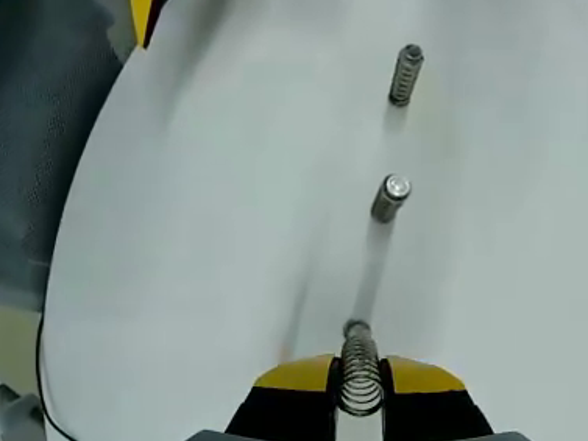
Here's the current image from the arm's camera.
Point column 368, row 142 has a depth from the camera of 22 centimeters.
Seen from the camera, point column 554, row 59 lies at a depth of 22 centimeters.
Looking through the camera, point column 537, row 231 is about 19 centimeters away.
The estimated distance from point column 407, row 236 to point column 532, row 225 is 10 centimeters.
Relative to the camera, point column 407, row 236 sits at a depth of 21 centimeters.
